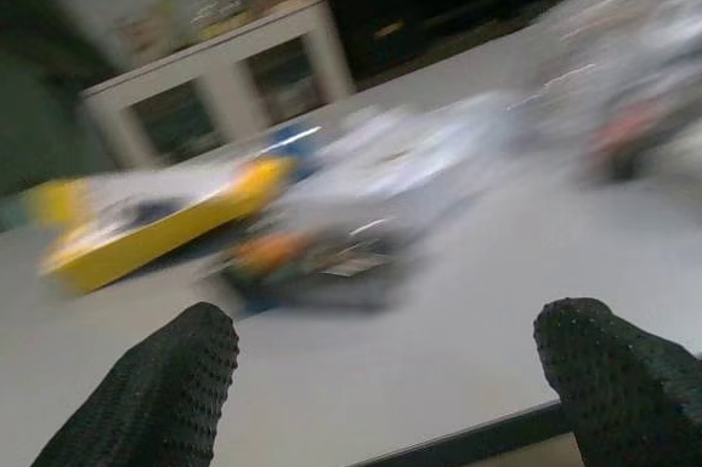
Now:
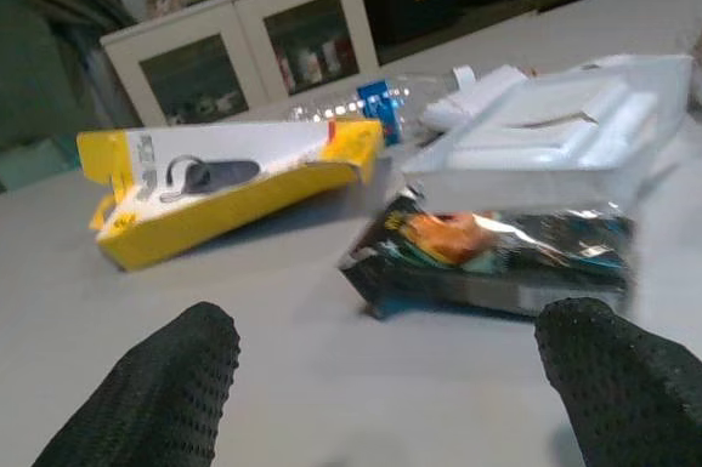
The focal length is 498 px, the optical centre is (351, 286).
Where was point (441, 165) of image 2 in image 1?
[310, 194]
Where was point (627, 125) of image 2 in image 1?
[444, 159]
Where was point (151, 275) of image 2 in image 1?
[102, 293]
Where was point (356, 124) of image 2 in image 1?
[267, 163]
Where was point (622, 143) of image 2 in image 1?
[434, 171]
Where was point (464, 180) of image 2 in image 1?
[322, 204]
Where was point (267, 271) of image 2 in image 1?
[186, 282]
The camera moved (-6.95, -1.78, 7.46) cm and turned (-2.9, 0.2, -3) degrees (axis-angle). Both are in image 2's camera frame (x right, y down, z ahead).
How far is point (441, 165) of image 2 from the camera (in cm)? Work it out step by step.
Match in image 1: (310, 194)
Lens distortion: small
Corrected for the turn = (310, 194) rotated by (2.9, -0.2, 3) degrees = (313, 166)
Shift in x = 313 − 441 = -128 px
Pixels from centre = 313 − 351 = -38 px
Depth = (focal length × move right − pixels from centre × move ahead) / shift = (498 × (-6.95) − (-38) × 7.46) / (-128) = (-3461.1 − (-283.48)) / (-128) = -3177.62 / (-128) = 24.8 cm
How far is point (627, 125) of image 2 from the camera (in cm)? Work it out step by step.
Match in image 1: (444, 159)
Lens distortion: small
Corrected for the turn = (444, 159) rotated by (2.9, -0.2, 3) degrees = (451, 137)
Shift in x = 451 − 627 = -176 px
Pixels from centre = 451 − 351 = 100 px
Depth = (focal length × move right − pixels from centre × move ahead) / shift = (498 × (-6.95) − 100 × 7.46) / (-176) = (-3461.1 − 746) / (-176) = -4207.1 / (-176) = 23.9 cm
